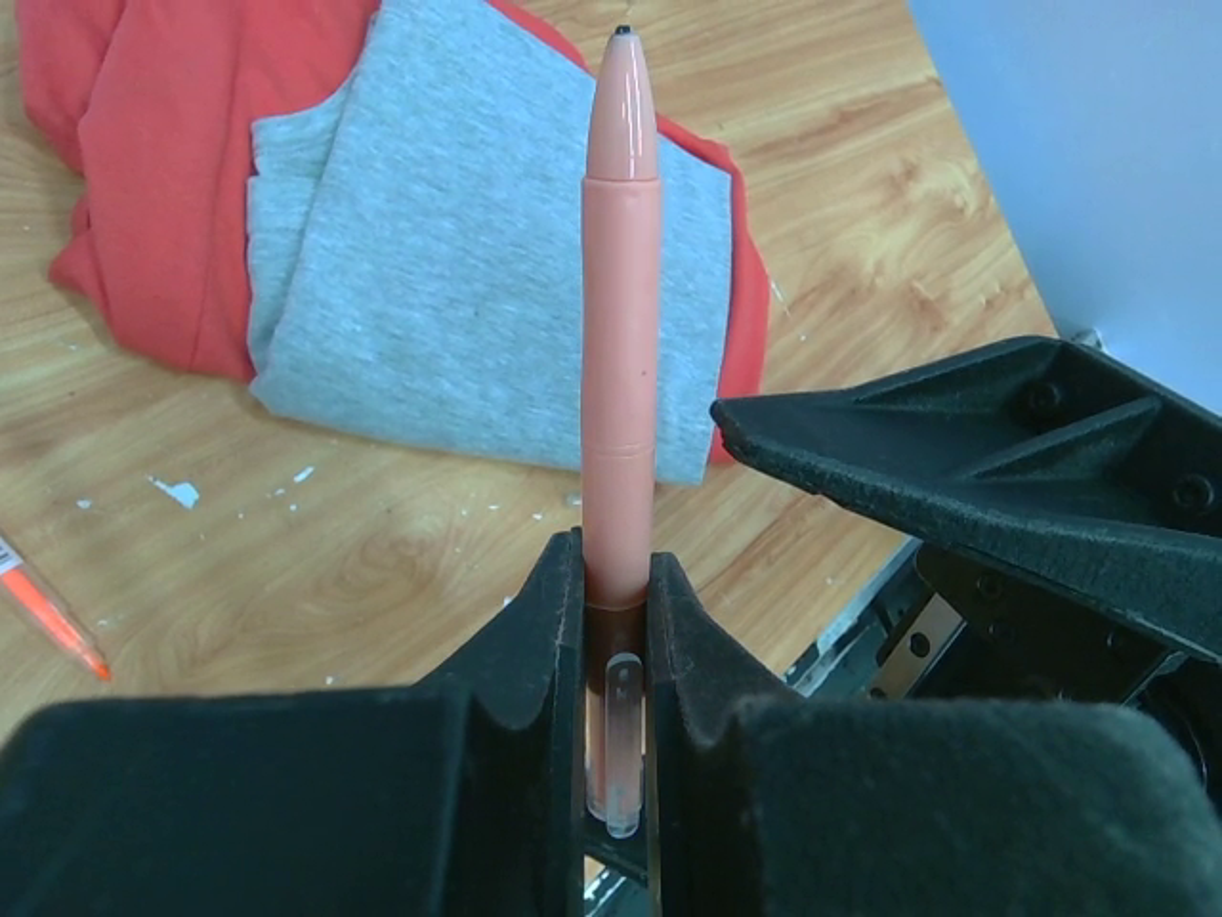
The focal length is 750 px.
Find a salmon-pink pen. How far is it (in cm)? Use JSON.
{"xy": [621, 190], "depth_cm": 9.3}
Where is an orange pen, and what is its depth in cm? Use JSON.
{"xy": [23, 583], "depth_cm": 23.0}
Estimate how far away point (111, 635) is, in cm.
24.5
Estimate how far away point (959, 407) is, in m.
0.136
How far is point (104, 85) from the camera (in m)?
0.244
